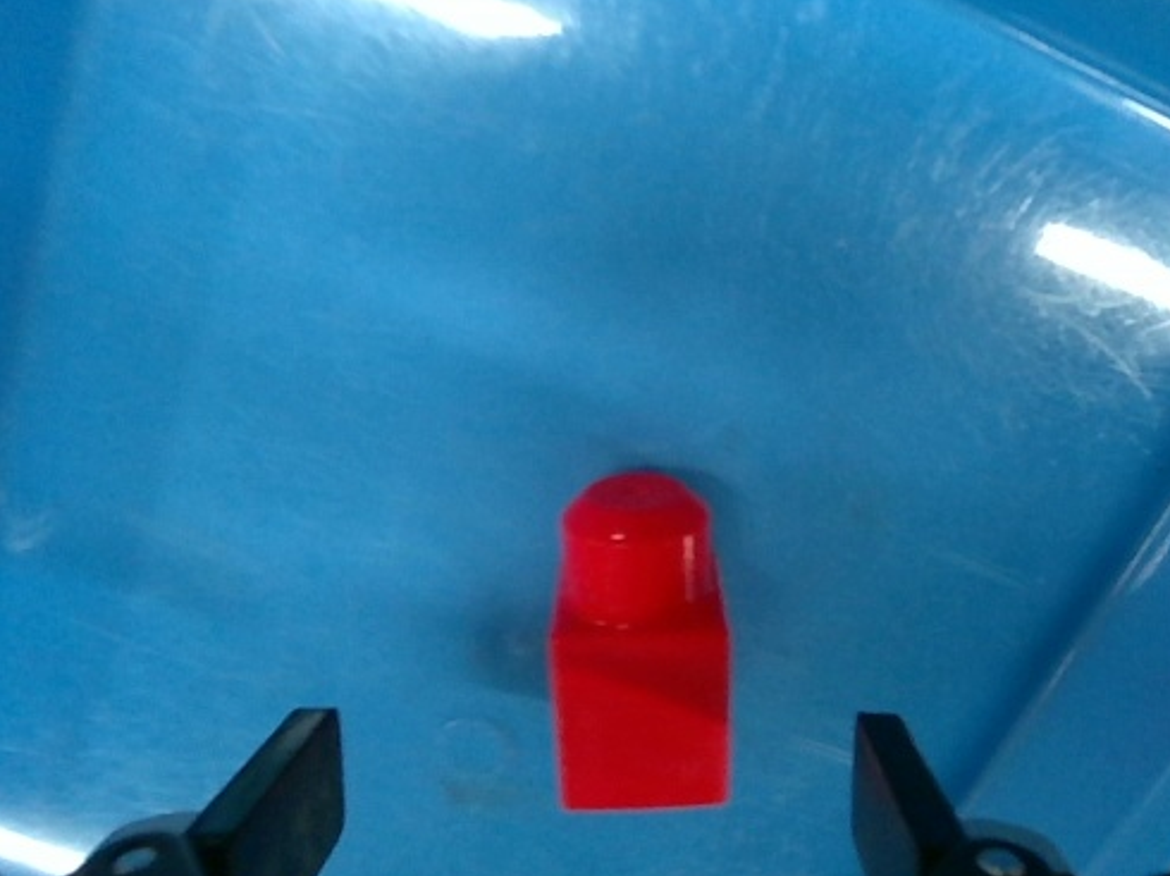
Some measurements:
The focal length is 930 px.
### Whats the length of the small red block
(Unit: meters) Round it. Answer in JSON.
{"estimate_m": 0.06}

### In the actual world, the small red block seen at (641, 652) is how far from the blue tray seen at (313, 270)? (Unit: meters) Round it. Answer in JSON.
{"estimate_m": 0.09}

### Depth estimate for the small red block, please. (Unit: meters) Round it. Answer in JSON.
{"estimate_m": 0.15}

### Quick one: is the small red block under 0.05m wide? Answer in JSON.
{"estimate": true}

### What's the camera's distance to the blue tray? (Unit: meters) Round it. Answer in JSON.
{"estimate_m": 0.16}

